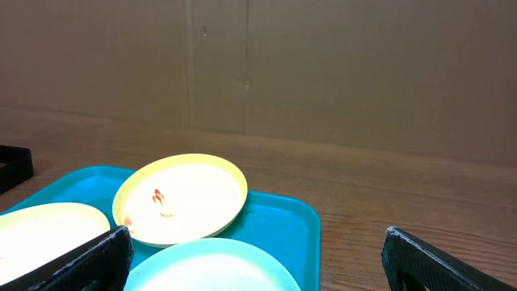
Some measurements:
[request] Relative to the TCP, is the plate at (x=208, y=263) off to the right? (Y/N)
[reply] N.
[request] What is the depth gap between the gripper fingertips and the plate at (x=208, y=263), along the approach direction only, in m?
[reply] Approximately 0.136 m.
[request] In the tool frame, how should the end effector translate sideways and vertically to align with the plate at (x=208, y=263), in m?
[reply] 0.053 m to the left; 0.169 m down.
